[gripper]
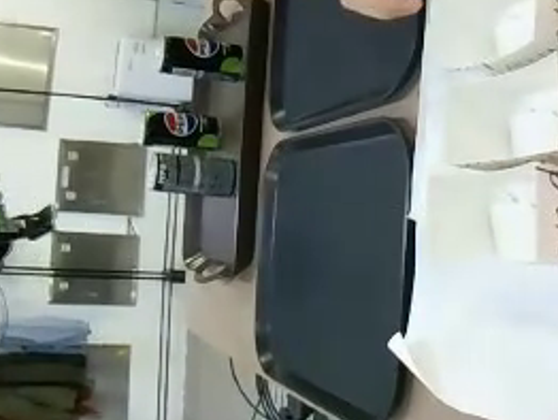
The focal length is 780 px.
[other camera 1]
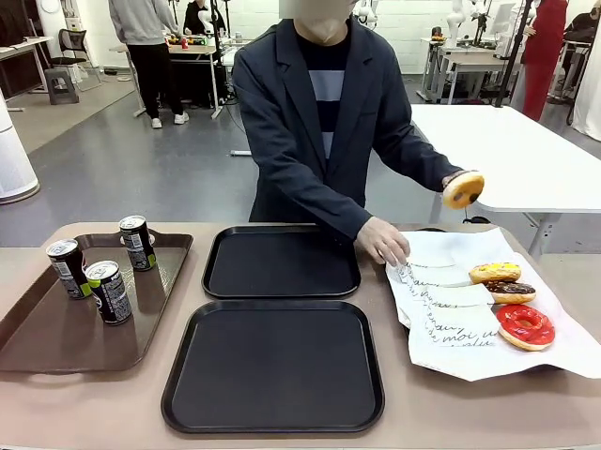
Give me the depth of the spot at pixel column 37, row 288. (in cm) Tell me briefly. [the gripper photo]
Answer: The camera is 373 centimetres from the spot at pixel column 37, row 288.
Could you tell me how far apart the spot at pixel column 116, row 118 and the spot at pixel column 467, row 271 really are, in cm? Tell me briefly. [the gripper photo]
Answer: Roughly 338 centimetres in a straight line.
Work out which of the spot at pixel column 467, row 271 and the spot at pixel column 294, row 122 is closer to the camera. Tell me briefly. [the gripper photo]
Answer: Should be the spot at pixel column 467, row 271.
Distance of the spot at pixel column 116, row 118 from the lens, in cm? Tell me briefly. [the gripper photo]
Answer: Estimated at 369 centimetres.
